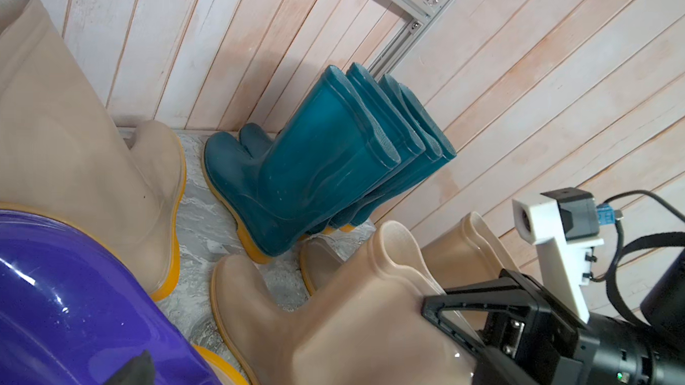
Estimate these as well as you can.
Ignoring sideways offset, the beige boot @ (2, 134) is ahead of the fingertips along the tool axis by 113 mm.
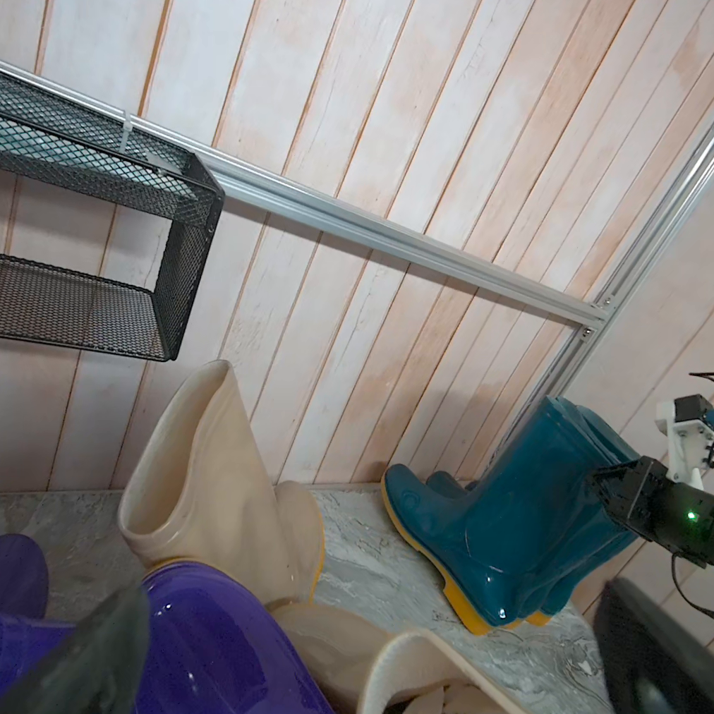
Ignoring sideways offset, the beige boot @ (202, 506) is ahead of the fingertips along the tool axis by 164 mm.
